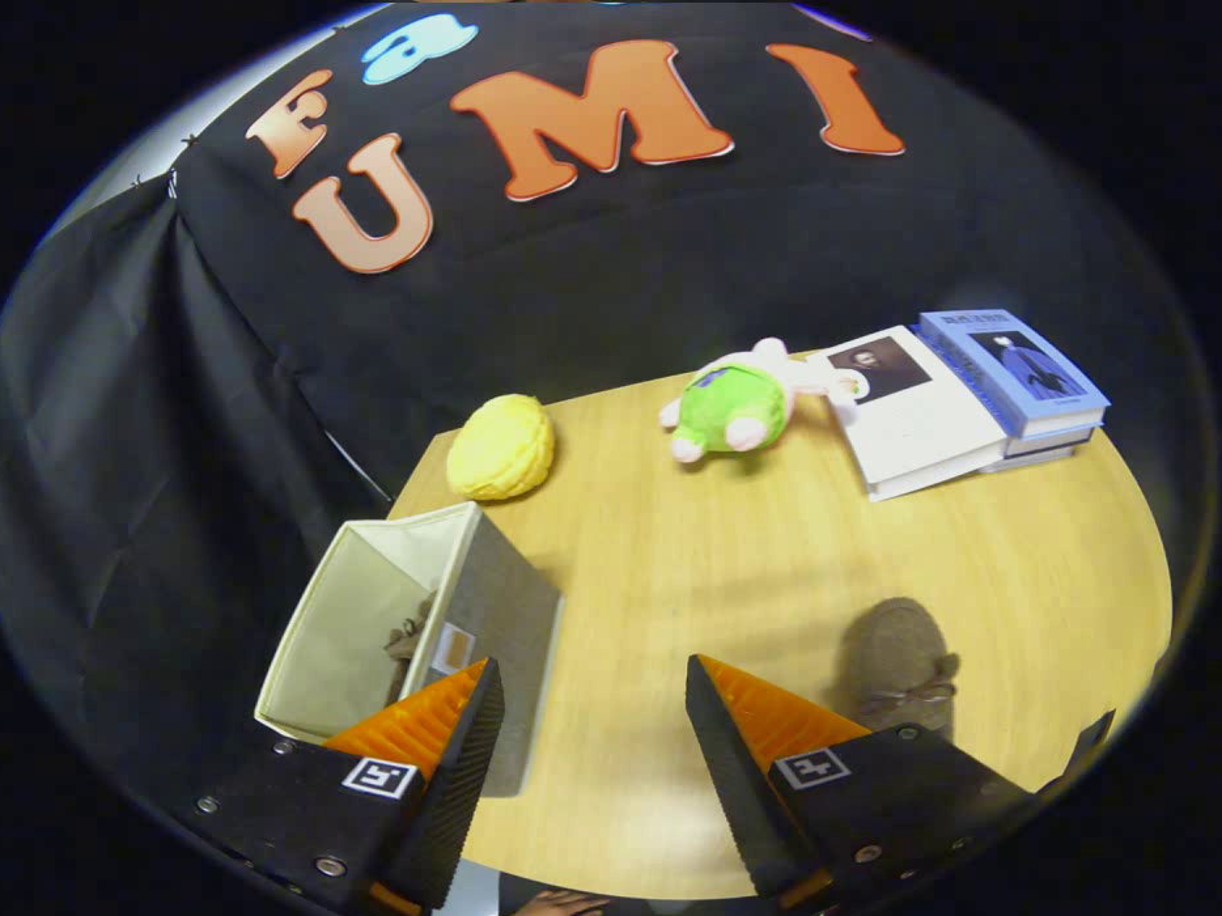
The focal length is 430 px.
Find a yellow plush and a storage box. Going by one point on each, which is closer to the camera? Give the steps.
Yellow plush: at (499, 446), depth ~ 53.8 cm
Storage box: at (433, 631), depth ~ 24.4 cm
Comparison: 24.4 < 53.8
Closer to the camera: storage box
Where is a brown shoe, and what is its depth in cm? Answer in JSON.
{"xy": [900, 661], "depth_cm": 20.2}
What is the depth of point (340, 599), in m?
0.364
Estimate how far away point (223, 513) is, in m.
0.642
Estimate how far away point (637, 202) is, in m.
0.501
